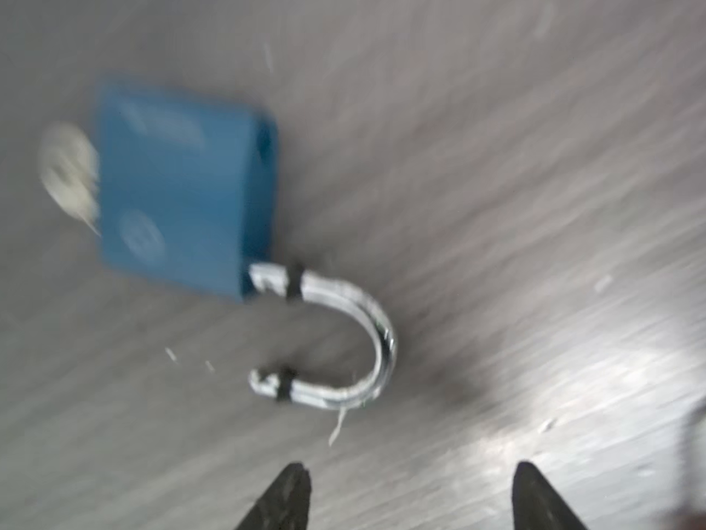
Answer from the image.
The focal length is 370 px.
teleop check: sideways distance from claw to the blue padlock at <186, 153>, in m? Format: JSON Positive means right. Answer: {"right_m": -0.05}
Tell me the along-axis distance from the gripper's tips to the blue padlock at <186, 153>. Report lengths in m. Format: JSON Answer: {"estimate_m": 0.03}
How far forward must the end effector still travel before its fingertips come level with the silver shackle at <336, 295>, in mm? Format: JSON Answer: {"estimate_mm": 29}
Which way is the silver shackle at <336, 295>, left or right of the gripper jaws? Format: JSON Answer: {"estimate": "left"}
